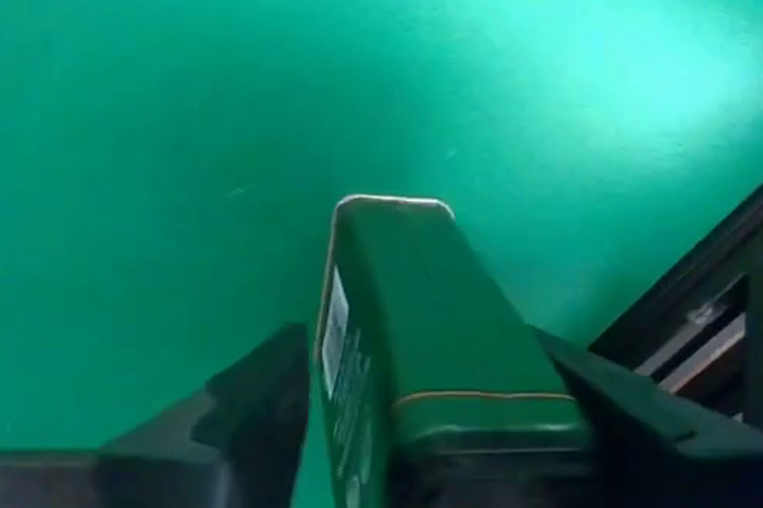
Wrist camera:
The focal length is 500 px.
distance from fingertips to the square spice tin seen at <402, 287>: 22 mm
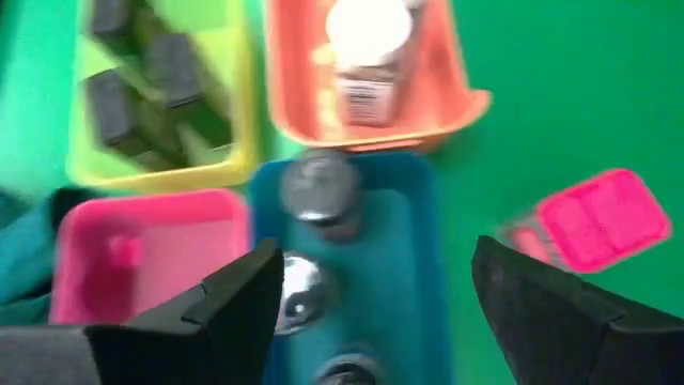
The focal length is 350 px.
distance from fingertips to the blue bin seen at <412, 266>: 181 mm
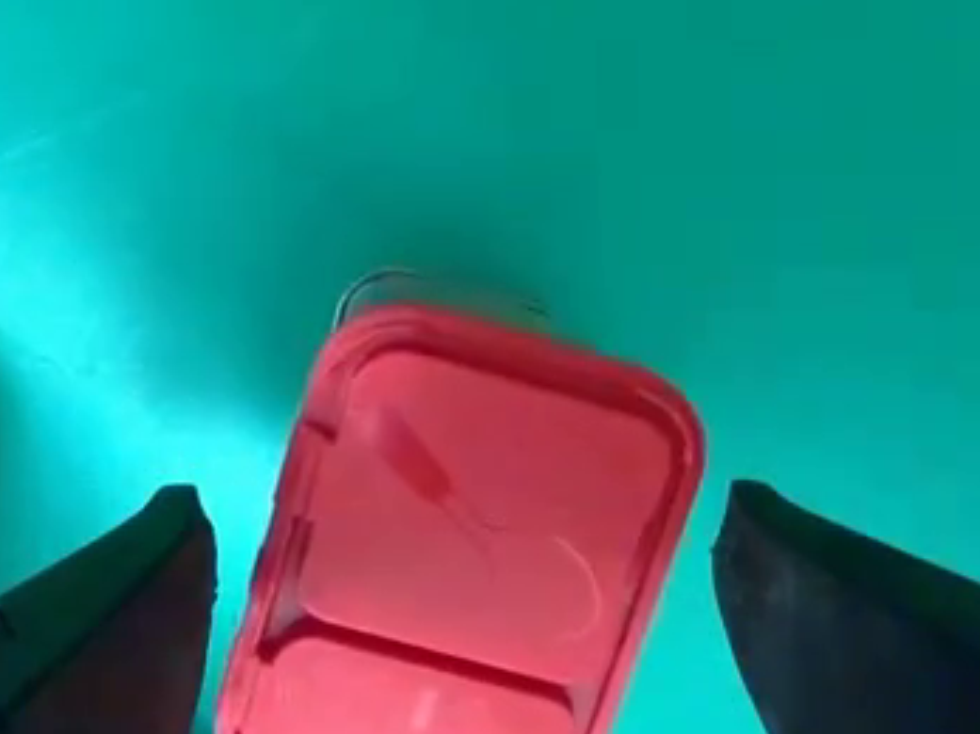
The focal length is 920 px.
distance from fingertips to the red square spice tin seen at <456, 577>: 5 mm
